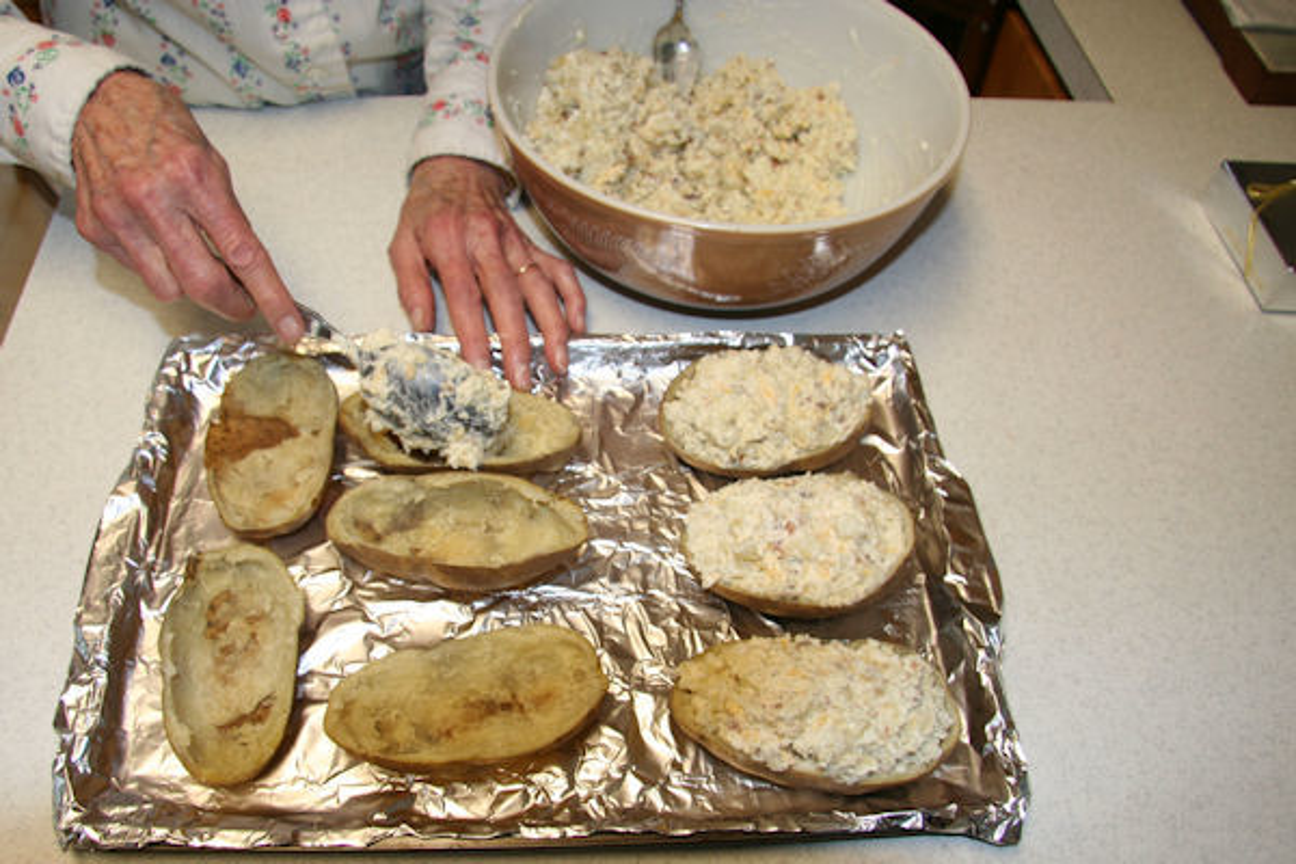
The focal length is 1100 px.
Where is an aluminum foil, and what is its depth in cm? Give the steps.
Location: (590, 601)
Endpoints: (72, 662), (996, 618)
Span in pixels = sqrt((996 - 72)^2 + (662 - 618)^2) = 925 px
True span: about 42.0 cm
Distance = focal length * true span / span in pixels = 1100 * 42.0 / 925 = 49.9 cm
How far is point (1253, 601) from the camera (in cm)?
54.3
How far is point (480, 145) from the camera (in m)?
0.639
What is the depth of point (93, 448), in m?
0.566
